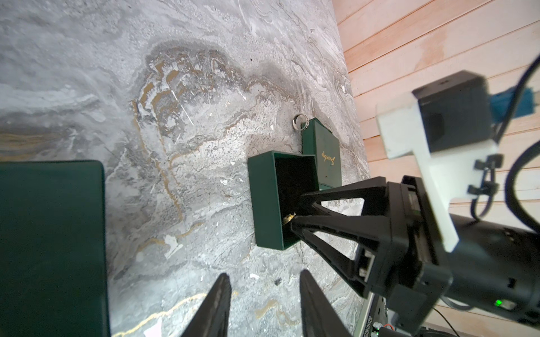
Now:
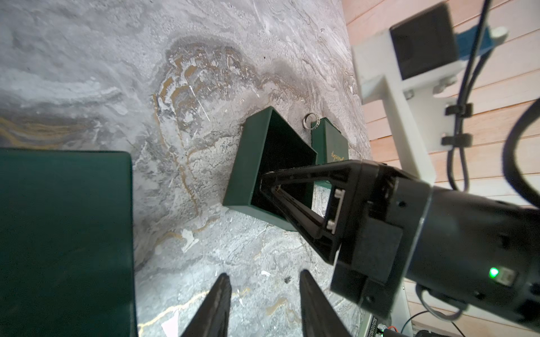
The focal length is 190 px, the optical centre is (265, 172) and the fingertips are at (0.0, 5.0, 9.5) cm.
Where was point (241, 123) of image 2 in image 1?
[226, 126]
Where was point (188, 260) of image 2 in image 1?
[172, 266]
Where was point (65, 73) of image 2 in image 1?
[38, 82]
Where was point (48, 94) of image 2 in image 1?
[20, 104]
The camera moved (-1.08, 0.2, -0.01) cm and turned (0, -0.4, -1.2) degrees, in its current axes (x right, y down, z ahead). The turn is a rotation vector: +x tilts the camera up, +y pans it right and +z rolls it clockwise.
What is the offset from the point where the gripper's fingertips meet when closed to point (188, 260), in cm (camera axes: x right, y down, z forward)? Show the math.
Same point in image 1: (172, 266)
Lens distortion: small
Corrected for the turn = (172, 266) rotated by (0, 0.4, 1.2) degrees = (172, 264)
Shift in x = 172 - 188 = -16 px
Pixels from centre = 172 - 265 = -93 px
Depth = (focal length * move right - pixels from centre * move ahead) / shift = (190 * (-1.08) - (-93) * (-0.01)) / (-16) = (-205.2 - 0.93) / (-16) = -206.13 / (-16) = 12.9 cm
Right of the camera: about -5.2 cm
Down from the camera: about 5.6 cm
Offset = (right, down, depth) - fingertips = (-5.2, 5.6, 12.9) - (0.0, 5.0, 9.5) = (-5.2, 0.6, 3.4) cm
If I closed now, would that point be between the fingertips? no
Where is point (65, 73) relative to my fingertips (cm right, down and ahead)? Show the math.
Same point in image 1: (38, 82)
Lens distortion: small
Corrected for the turn = (38, 82) rotated by (0, 0.4, 1.2) degrees = (43, 78)
Shift in x = 43 - 65 = -22 px
Pixels from centre = 43 - 265 = -222 px
Depth = (focal length * move right - pixels from centre * move ahead) / shift = (190 * (-1.08) - (-222) * (-0.01)) / (-22) = (-205.2 - 2.22) / (-22) = -207.42 / (-22) = 9.4 cm
Right of the camera: about -9.9 cm
Down from the camera: about -4.6 cm
Offset = (right, down, depth) - fingertips = (-9.9, -4.6, 9.4) - (0.0, 5.0, 9.5) = (-9.9, -9.6, -0.1) cm
If I closed now, would that point be between the fingertips? no
